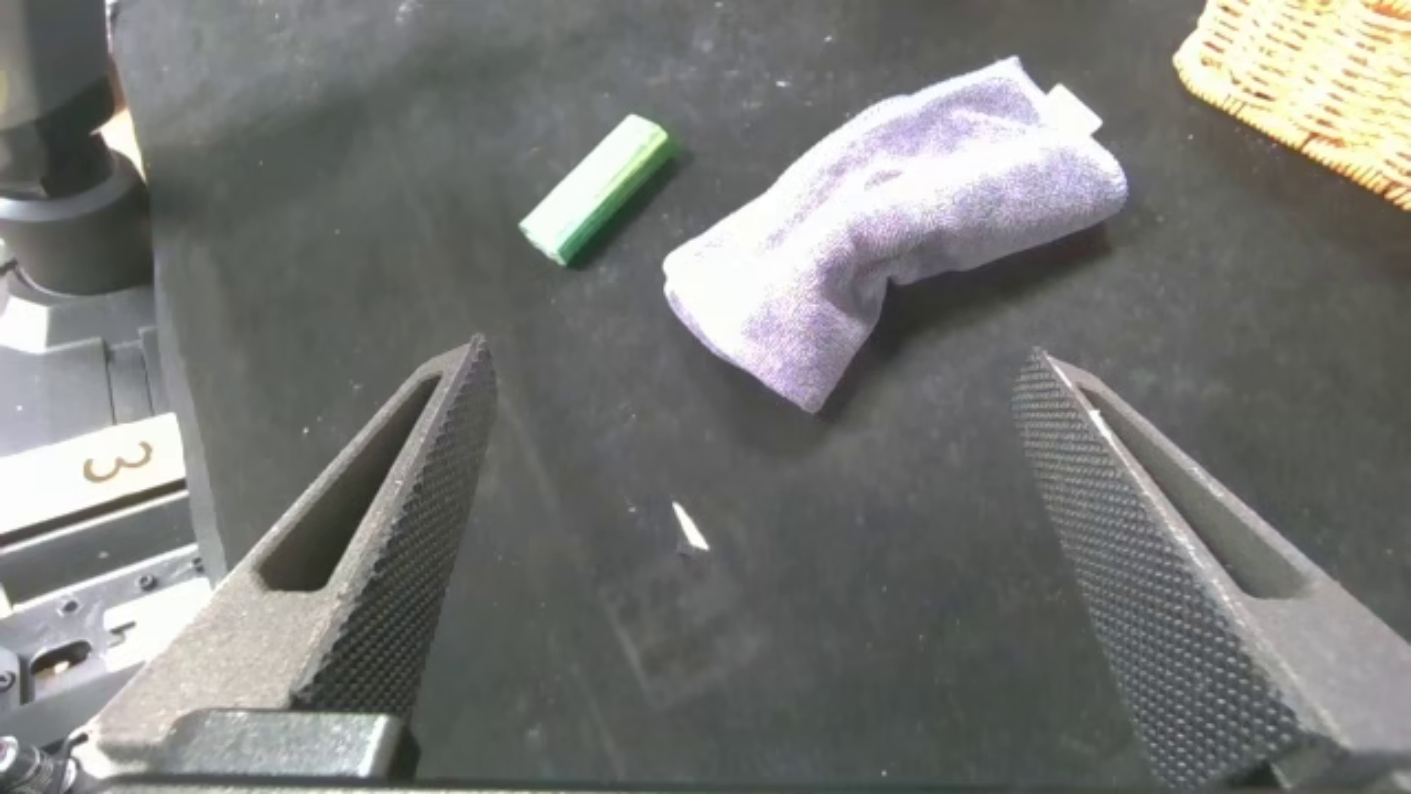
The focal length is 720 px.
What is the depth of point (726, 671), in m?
0.248
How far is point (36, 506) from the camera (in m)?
0.393
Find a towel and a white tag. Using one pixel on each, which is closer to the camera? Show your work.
Towel: pixel (957, 177), depth ≈ 26.3 cm
White tag: pixel (1070, 102), depth ≈ 30.9 cm
Depths: 26.3 < 30.9
Closer to the camera: towel
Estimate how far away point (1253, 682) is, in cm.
7.0
